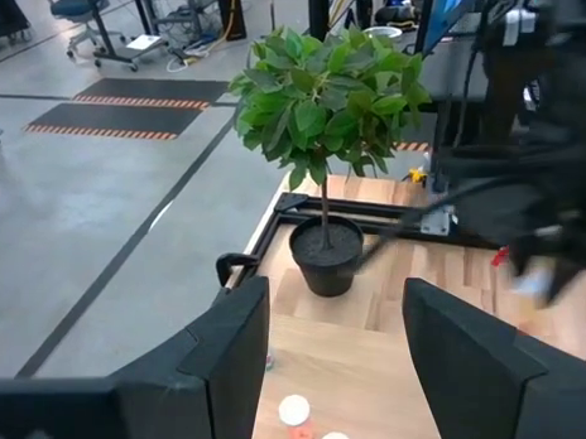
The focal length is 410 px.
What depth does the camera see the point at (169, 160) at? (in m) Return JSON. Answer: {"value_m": 2.783}
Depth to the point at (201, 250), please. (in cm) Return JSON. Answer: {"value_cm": 209.1}
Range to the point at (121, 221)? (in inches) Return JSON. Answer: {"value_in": 92.4}
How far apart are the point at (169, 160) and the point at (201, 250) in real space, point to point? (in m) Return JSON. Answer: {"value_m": 0.960}
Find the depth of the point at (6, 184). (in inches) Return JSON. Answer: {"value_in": 109.4}
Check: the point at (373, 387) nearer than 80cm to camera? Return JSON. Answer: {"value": true}
